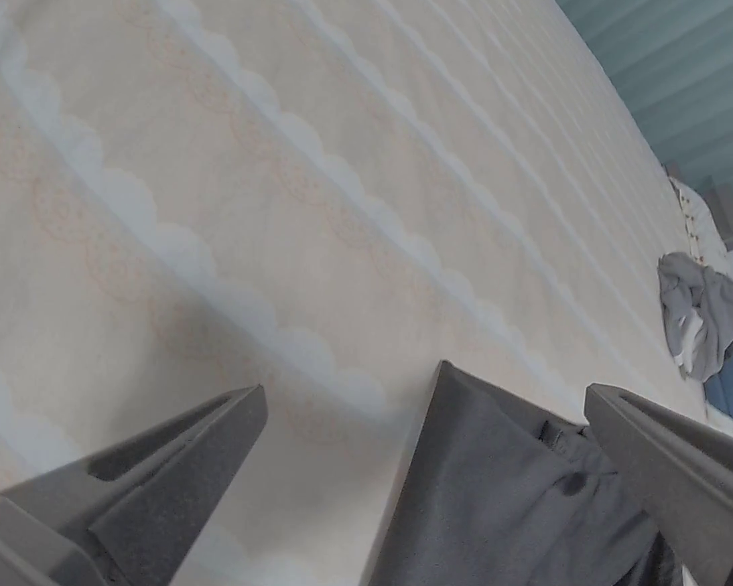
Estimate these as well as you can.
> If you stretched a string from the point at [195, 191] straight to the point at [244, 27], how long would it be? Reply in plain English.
Estimated: 0.096 metres.
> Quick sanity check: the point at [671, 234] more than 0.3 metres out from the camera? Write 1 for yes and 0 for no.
1
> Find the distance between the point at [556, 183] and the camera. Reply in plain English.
0.297 metres, roughly.
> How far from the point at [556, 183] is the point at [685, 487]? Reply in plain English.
Roughly 0.316 metres in a straight line.
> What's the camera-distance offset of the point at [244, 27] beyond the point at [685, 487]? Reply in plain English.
Looks like 0.096 metres.
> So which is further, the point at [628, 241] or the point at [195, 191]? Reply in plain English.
The point at [628, 241] is more distant.
